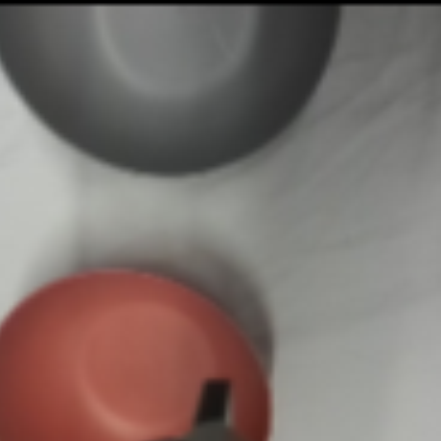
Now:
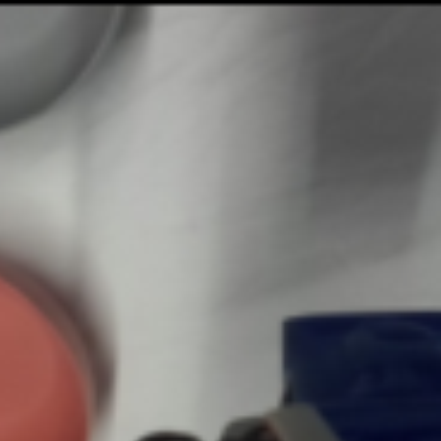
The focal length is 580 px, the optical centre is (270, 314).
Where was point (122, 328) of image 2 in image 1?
[281, 336]
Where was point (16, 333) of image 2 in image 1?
[186, 343]
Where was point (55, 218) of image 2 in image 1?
[226, 240]
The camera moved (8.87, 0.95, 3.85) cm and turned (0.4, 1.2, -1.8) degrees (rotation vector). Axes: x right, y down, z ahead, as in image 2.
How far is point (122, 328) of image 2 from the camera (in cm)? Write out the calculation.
In image 1: (281, 336)
Lens distortion: small
With the camera's turn undone = (281, 336) rotated by (-0.4, -1.2, 1.8) degrees = (268, 340)
Shift in x = 268 - 122 = 146 px
Pixels from centre = 268 - 270 = -2 px
Depth = (focal length * move right - pixels from centre * move ahead) / shift = (580 * 8.87 - (-2) * 3.85) / 146 = (5144.6 - (-7.7)) / 146 = 5152.3 / 146 = 35.3 cm
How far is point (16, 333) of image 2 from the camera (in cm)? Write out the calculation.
In image 1: (186, 343)
Lens distortion: small
With the camera's turn undone = (186, 343) rotated by (-0.4, -1.2, 1.8) degrees = (173, 344)
Shift in x = 173 - 16 = 157 px
Pixels from centre = 173 - 270 = -97 px
Depth = (focal length * move right - pixels from centre * move ahead) / shift = (580 * 8.87 - (-97) * 3.85) / 157 = (5144.6 - (-373.45)) / 157 = 5518.05 / 157 = 35.1 cm
